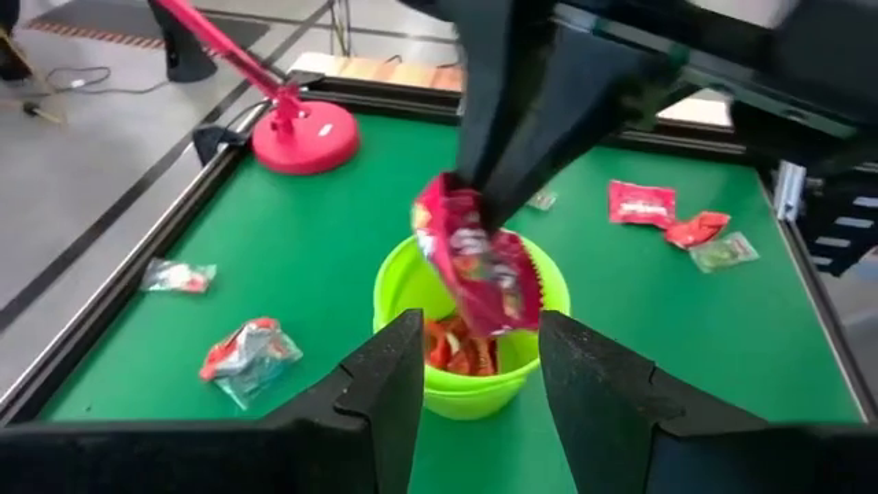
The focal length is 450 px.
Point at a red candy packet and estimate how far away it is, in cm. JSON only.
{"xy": [483, 265], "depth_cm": 14.5}
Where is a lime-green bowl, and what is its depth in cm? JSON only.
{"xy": [409, 288], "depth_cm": 39.1}
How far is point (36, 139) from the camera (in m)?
2.022
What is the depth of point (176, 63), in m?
2.404
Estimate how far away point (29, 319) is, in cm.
139.1
